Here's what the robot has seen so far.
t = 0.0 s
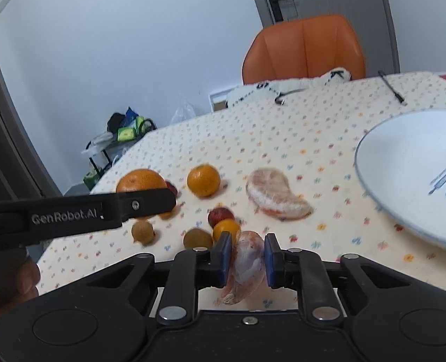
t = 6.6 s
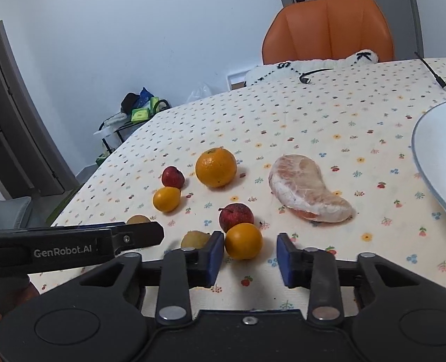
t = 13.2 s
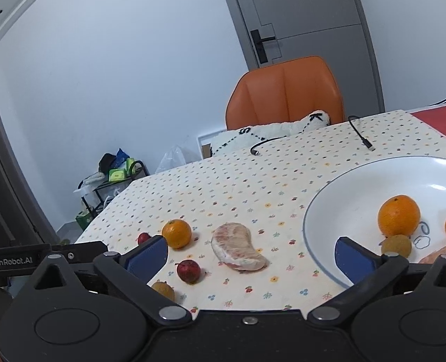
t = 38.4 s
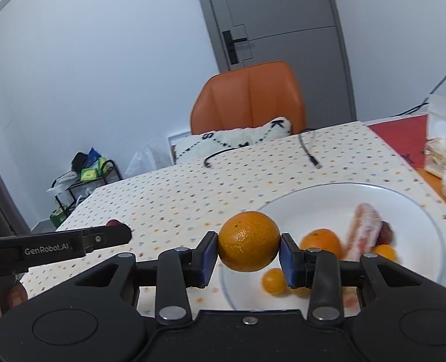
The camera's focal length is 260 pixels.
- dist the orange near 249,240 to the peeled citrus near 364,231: 0.14 meters
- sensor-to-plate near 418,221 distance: 0.20 meters
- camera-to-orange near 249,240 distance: 0.12 meters
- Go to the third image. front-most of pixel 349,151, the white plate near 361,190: the white plate near 361,190
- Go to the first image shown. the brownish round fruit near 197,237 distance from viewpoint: 0.22 meters
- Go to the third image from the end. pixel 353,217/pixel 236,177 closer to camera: pixel 353,217
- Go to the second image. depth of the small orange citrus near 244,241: 0.16 meters
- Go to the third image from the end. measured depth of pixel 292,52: 0.84 meters
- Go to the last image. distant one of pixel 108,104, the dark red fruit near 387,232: pixel 108,104
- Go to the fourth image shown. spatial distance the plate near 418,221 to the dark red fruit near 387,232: 0.03 meters
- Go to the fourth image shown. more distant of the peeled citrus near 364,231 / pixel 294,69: pixel 294,69
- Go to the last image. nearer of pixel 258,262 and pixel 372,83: pixel 258,262
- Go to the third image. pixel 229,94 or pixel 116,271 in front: pixel 116,271
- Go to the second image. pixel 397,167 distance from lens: 0.18 meters
